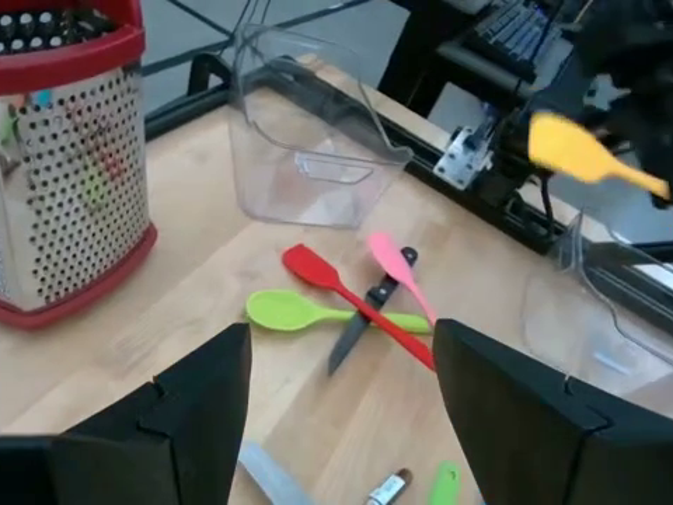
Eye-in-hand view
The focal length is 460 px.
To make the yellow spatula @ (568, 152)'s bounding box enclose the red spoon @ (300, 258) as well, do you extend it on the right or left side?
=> left
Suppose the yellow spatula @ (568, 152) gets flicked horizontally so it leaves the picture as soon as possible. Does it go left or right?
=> right
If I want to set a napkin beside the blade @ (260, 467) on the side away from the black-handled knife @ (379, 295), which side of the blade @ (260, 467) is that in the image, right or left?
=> left
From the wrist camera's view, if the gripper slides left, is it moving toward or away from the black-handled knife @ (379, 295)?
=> away from
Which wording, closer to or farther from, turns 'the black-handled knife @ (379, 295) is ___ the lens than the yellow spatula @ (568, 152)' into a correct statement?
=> farther from
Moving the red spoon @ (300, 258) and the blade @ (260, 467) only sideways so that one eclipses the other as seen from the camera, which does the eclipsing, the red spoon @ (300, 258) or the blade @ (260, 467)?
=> the blade
